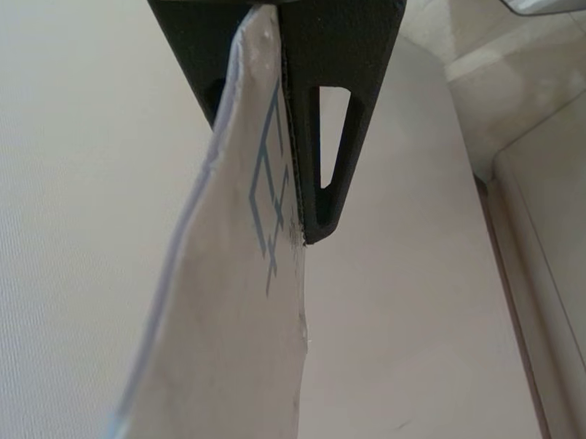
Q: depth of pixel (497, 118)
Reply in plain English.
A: The camera is 95.6cm from pixel (497, 118).
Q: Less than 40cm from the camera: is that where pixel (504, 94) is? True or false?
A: false
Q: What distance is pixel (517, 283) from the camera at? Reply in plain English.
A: The depth is 83.4cm.
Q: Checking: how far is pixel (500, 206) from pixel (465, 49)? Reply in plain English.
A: Just about 33.7cm.
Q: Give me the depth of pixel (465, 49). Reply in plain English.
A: I'd say 86.8cm.
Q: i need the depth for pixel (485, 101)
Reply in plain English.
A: That's 93.3cm.
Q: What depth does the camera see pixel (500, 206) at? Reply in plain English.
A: Pixel (500, 206) sits about 96.8cm away.
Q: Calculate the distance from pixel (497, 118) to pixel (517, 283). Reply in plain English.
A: My estimate is 35.5cm.
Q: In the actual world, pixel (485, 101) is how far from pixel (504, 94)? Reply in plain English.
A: Around 3.9cm.
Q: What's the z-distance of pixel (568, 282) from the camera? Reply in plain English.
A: Roughly 73.1cm.
